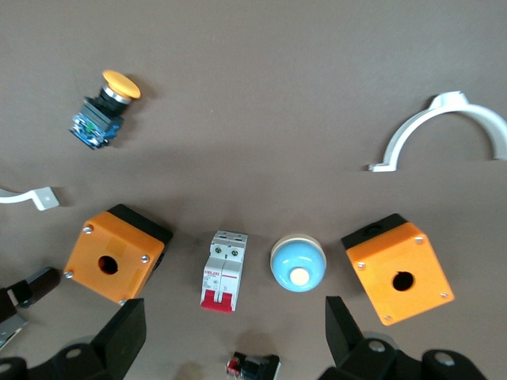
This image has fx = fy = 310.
Question: will need to grip the blue domed knob seen at [298, 257], how wide is it
Answer: Around 5.9 centimetres.

